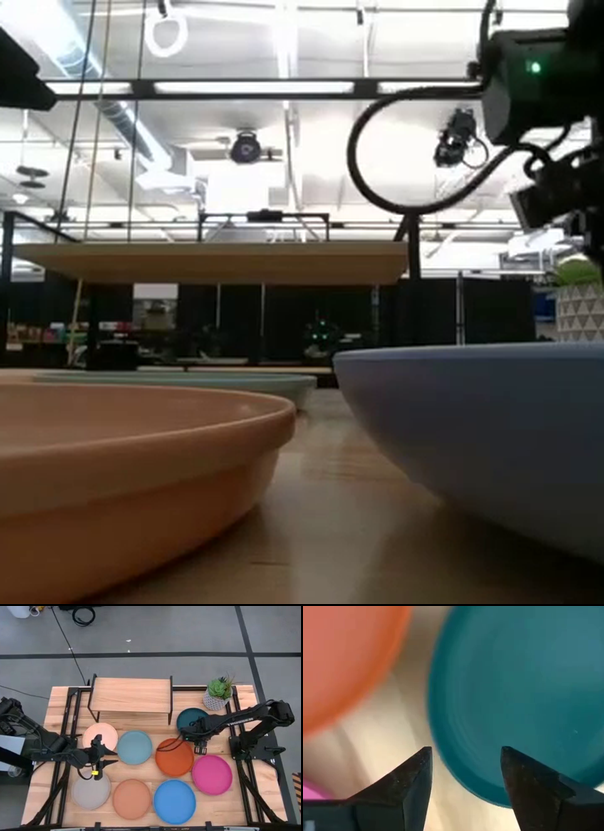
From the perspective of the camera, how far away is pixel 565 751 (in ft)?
0.612

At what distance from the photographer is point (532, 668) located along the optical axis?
158 mm

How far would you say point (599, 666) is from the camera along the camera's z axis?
0.556 feet

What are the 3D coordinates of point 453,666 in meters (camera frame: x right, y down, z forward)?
(0.000, -0.033, 0.139)

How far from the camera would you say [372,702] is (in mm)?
145

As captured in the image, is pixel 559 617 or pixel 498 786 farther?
pixel 498 786

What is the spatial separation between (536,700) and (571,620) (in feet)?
0.198

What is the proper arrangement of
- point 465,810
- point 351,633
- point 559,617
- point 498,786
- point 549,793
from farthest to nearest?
point 465,810 > point 498,786 > point 559,617 > point 351,633 > point 549,793

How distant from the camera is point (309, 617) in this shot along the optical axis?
0.396 ft

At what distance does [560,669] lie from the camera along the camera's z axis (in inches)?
6.45

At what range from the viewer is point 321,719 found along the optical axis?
127 mm

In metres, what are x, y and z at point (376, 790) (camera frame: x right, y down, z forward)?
(-0.022, 0.021, 0.062)

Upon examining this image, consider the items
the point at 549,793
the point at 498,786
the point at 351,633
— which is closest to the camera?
the point at 549,793

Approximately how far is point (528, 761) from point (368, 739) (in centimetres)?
11.2

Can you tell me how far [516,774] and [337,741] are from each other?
122 millimetres

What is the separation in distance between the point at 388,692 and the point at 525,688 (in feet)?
0.326

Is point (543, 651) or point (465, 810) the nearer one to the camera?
point (543, 651)

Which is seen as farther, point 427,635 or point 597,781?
point 597,781

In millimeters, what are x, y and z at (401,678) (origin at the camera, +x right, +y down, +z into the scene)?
(-35, -27, 144)

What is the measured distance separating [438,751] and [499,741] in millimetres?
52

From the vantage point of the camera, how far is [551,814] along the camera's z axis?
64 mm

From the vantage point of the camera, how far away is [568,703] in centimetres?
17.5

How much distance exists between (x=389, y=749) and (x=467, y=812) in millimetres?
96
